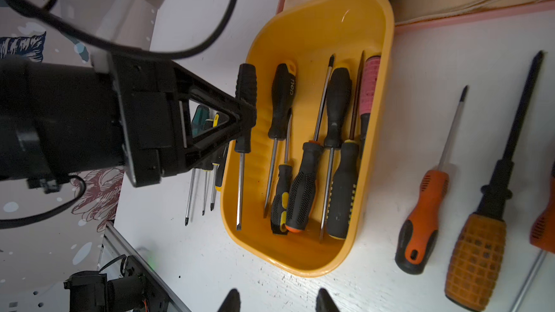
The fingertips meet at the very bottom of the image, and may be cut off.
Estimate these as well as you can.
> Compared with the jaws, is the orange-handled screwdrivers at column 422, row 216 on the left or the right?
right
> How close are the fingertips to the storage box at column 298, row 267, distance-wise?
~10.0 centimeters
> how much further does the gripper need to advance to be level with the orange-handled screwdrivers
~8.4 centimeters
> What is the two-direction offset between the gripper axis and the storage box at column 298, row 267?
right 2.0 centimeters / down 6.3 centimeters
